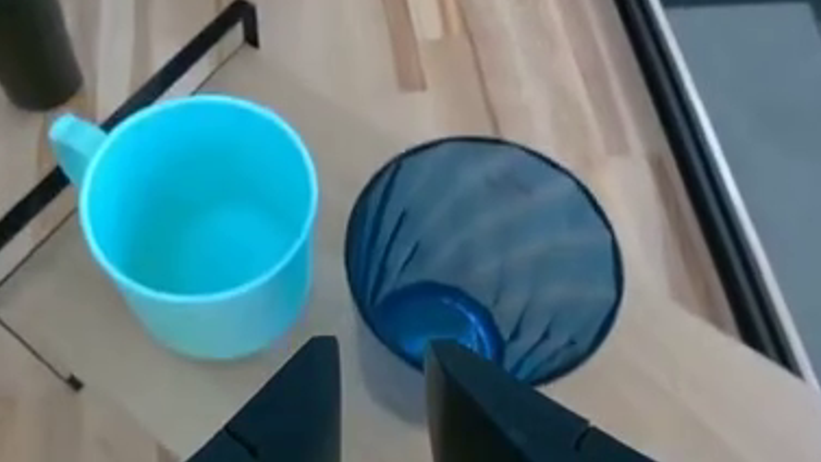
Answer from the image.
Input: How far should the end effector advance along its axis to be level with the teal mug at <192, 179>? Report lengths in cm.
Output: 20.6 centimeters
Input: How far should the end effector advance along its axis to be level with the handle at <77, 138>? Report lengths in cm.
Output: 18.2 centimeters
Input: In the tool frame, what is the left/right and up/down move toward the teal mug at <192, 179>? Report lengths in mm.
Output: 72 millimeters to the left, 26 millimeters down
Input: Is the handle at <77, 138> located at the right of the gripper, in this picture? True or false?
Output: false
